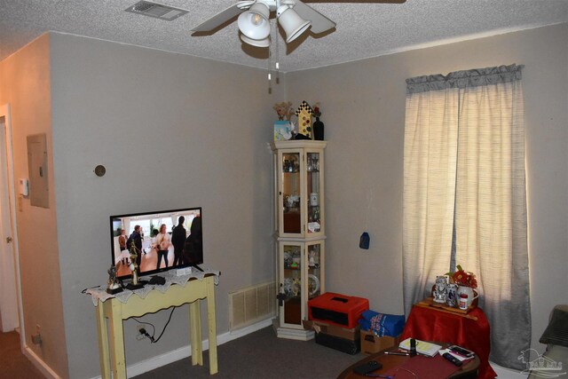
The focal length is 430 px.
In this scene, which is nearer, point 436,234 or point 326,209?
point 436,234

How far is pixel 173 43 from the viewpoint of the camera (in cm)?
339

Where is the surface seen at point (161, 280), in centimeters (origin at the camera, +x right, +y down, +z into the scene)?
(-89, 66, 315)

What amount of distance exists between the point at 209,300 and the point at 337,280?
1.43 metres

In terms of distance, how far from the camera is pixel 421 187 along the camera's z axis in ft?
11.9

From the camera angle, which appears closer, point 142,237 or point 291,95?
point 142,237

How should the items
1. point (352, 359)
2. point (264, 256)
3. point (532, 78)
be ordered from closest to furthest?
point (532, 78), point (352, 359), point (264, 256)

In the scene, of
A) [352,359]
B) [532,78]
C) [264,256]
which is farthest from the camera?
[264,256]

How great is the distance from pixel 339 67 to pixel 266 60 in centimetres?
70

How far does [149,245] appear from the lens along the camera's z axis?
10.6 feet

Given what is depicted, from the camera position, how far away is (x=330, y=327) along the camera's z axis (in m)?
3.90

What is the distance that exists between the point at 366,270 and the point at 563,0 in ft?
8.41

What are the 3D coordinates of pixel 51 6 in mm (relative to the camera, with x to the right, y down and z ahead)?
(-1363, -1070, 2545)

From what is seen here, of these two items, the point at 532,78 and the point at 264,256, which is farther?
the point at 264,256

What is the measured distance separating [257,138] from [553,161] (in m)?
2.54

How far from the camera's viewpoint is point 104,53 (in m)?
3.27

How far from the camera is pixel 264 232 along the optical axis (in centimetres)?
446

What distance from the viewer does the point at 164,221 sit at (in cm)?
331

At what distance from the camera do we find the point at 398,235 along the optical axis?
385cm

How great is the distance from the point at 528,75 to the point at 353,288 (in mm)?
2331

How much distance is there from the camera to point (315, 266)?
4242 millimetres

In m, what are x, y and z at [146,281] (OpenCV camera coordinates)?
(-1.00, 0.67, 3.16)

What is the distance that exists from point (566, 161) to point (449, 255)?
1.08m
